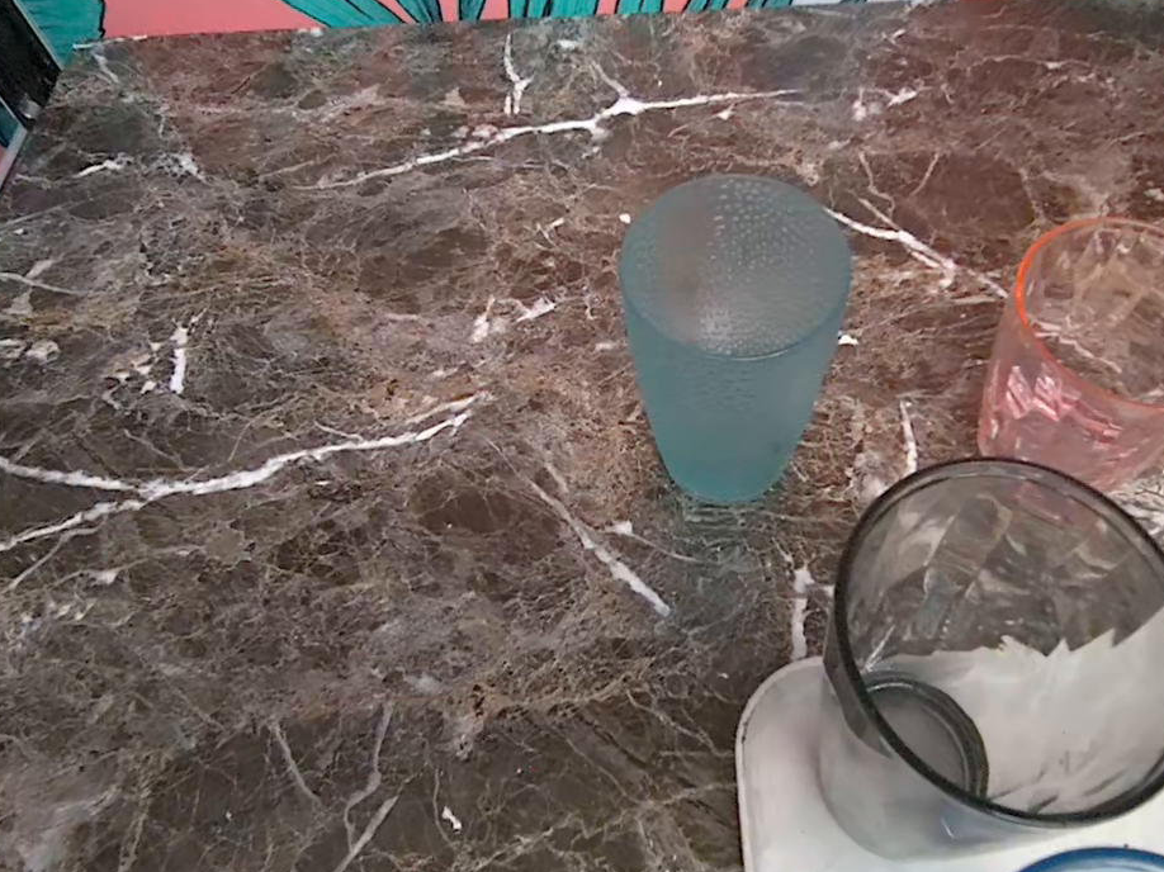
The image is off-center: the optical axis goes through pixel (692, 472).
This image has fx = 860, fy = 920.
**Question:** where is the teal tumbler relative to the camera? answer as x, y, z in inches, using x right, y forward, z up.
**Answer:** 0.9, 11.6, 2.5

